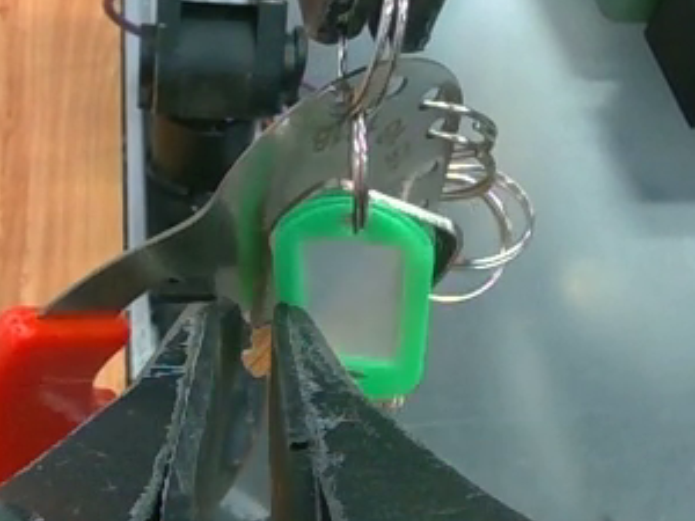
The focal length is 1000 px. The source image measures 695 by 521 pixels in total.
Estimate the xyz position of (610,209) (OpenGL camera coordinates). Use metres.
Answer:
(0.170, 0.034, -0.675)

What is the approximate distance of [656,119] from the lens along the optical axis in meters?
0.741

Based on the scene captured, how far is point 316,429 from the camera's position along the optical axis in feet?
0.326

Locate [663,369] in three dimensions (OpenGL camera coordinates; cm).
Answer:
(18.0, -6.2, -60.2)

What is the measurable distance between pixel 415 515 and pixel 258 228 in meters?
0.064

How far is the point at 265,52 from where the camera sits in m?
0.506

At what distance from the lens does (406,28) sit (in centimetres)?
11.6

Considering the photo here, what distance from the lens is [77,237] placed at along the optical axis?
1.909 feet

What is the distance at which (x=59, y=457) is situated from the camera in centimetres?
9.0

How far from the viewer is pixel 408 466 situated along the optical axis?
9.2cm

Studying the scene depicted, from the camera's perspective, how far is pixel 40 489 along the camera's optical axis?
0.268 feet

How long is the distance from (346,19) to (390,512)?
0.059 meters

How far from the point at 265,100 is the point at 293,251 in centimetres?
39.7

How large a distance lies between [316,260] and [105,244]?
1.540ft

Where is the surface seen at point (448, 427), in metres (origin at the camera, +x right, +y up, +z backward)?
(0.052, -0.089, -0.549)

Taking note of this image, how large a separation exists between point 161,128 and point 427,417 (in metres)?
0.220

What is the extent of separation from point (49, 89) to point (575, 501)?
41.3 cm

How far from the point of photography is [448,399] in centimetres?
56.0
